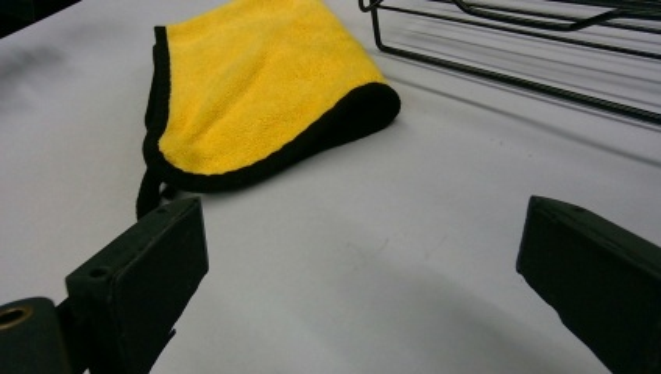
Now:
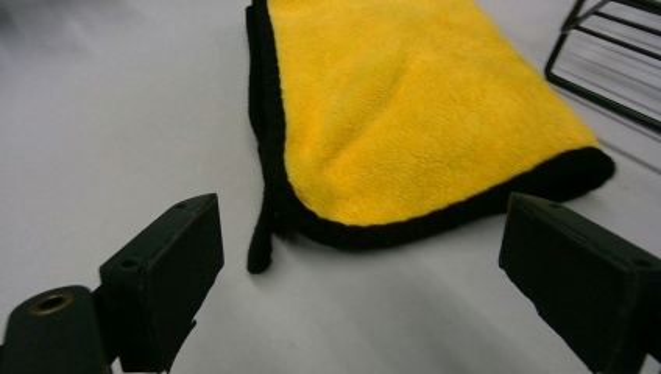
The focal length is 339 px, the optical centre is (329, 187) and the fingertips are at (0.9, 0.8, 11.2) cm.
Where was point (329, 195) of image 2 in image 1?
[195, 157]
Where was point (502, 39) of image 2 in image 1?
[340, 27]
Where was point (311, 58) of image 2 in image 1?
[196, 70]
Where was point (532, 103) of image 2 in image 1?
[348, 65]
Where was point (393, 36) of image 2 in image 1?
[258, 42]
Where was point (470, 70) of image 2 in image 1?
[312, 53]
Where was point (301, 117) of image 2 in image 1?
[184, 112]
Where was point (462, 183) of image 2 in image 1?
[292, 128]
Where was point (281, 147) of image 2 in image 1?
[160, 132]
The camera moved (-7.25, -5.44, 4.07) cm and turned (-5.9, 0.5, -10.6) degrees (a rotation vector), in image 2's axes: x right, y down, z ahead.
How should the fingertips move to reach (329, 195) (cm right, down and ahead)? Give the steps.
Match in image 1: (195, 157)
Lens distortion: small
Without the rotation = (195, 157) rotated by (5.9, -0.5, 10.6) degrees = (200, 96)
Parallax in x = 200 - 329 = -129 px
Pixels from centre = 200 - 329 = -129 px
Depth = (focal length * move right - pixels from centre * move ahead) / parallax = (339 * (-7.25) - (-129) * 4.07) / (-129) = (-2457.75 - (-525.03)) / (-129) = -1932.72 / (-129) = 15.0 cm
Right of the camera = (x - centre x) * depth / focal length = (329 - 329) * 15.0 / 339 = 0.0 cm
Down from the camera = (y - centre y) * depth / focal length = (195 - 187) * 15.0 / 339 = 0.4 cm
From the fingertips = (right, down, depth) - fingertips = (0.0, 0.4, 15.0) - (0.9, 0.8, 11.2) = (-0.9, -0.4, 3.8) cm
Would closing now pinch that exact spot? no
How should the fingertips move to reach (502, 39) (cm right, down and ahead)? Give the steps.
Match in image 1: (340, 27)
Lens distortion: small
Without the rotation = (340, 27) rotated by (5.9, -0.5, 10.6) degrees = (372, -13)
Parallax in x = 372 - 502 = -130 px
Pixels from centre = 372 - 329 = 43 px
Depth = (focal length * move right - pixels from centre * move ahead) / parallax = (339 * (-7.25) - 43 * 4.07) / (-130) = (-2457.75 - 175.01) / (-130) = -2632.76 / (-130) = 20.3 cm
Right of the camera ~ 10.5 cm
Down from the camera ~ -9.0 cm
From the fingertips = (right, down, depth) - fingertips = (10.5, -9.0, 20.3) - (0.9, 0.8, 11.2) = (9.6, -9.8, 9.1) cm
Would closing now pinch that exact spot? no
